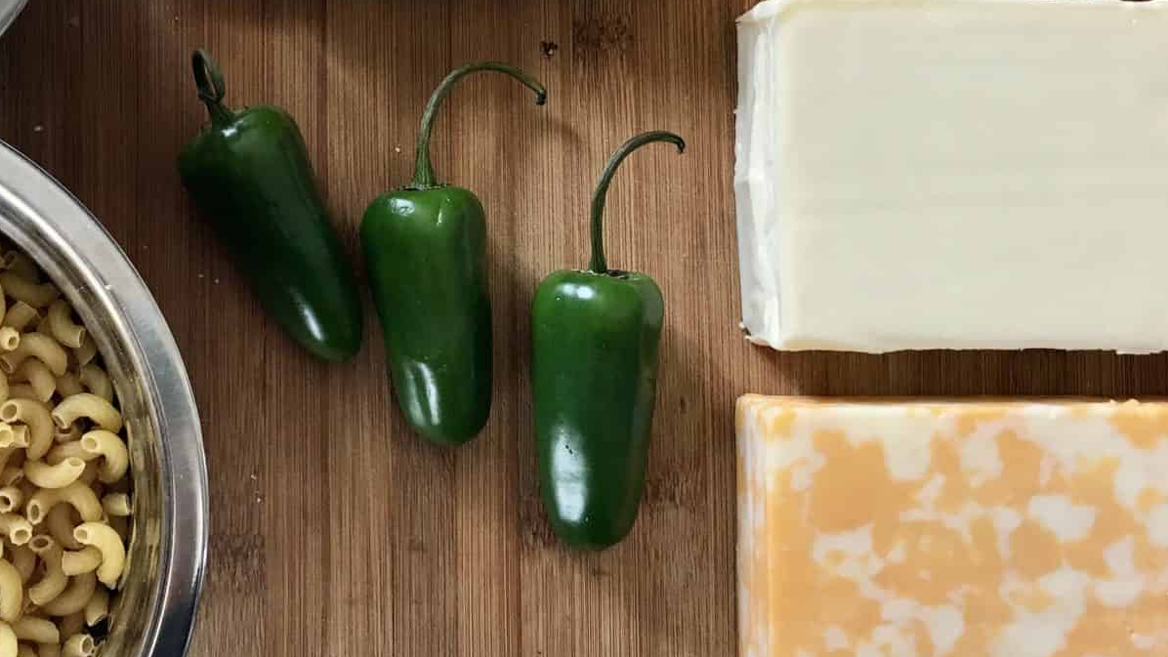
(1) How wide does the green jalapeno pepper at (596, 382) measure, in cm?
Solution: ~2.8 centimetres
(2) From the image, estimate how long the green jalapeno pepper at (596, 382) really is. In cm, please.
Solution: ~9.3 centimetres
